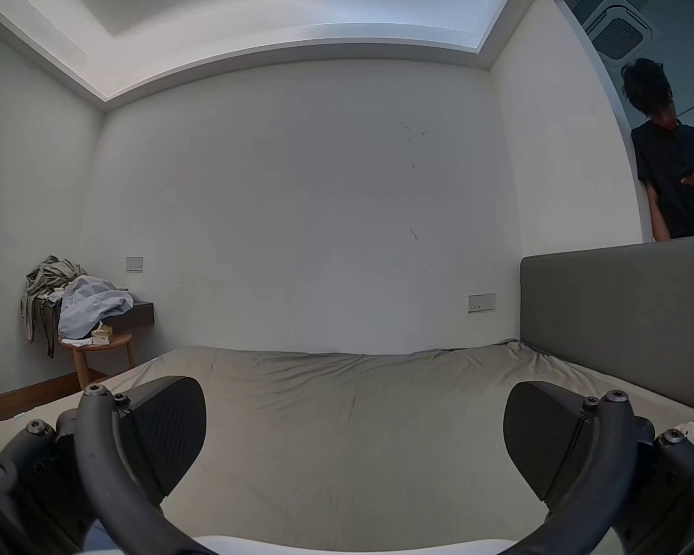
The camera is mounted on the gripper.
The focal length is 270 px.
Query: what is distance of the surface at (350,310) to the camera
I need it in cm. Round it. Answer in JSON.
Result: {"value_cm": 138}
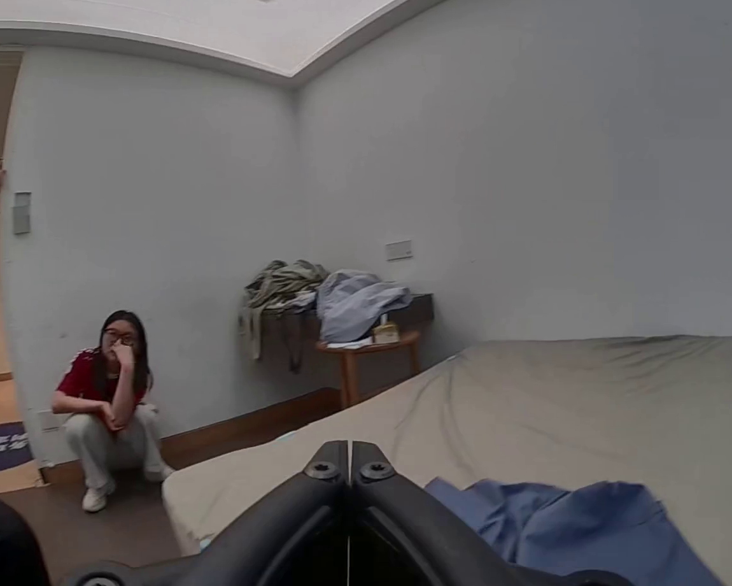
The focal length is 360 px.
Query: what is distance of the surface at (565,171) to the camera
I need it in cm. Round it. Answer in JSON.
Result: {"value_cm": 133}
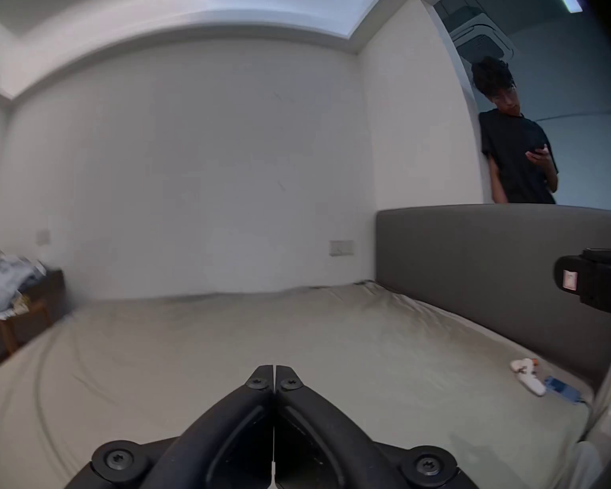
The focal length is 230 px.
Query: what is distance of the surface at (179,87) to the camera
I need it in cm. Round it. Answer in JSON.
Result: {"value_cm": 111}
